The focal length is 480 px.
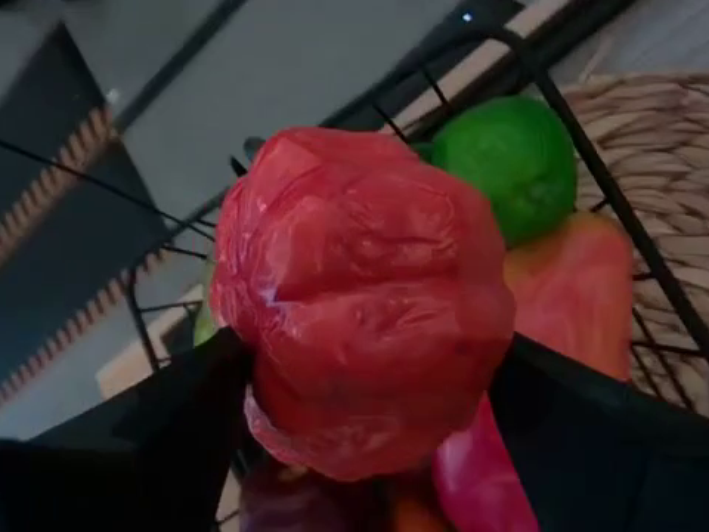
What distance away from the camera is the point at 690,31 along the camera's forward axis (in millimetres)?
275

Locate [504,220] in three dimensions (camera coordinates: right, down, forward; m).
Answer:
(0.048, -0.015, 0.157)

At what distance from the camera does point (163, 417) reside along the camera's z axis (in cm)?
6.3

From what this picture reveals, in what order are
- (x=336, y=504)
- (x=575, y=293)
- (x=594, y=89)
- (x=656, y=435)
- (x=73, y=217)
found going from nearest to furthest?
(x=656, y=435), (x=575, y=293), (x=336, y=504), (x=594, y=89), (x=73, y=217)

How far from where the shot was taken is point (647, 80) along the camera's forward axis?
0.896 ft

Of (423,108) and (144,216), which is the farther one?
(144,216)

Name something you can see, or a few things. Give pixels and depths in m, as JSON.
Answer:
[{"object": "orange-red mango", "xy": [572, 302], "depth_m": 0.157}]

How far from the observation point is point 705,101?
0.263m

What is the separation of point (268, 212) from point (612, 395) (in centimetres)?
6.6

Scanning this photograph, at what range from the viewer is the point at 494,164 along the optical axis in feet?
0.511

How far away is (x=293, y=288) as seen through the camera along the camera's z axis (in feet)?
0.279

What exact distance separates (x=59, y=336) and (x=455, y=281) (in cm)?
191.5

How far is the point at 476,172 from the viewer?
157 millimetres

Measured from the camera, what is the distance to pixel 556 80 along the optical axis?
297 millimetres

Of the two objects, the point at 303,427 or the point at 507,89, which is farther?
the point at 507,89

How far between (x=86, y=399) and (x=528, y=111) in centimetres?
181.3

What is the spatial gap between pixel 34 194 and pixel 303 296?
204.1cm

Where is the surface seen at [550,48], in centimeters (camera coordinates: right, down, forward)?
(11.6, -13.0, 29.0)
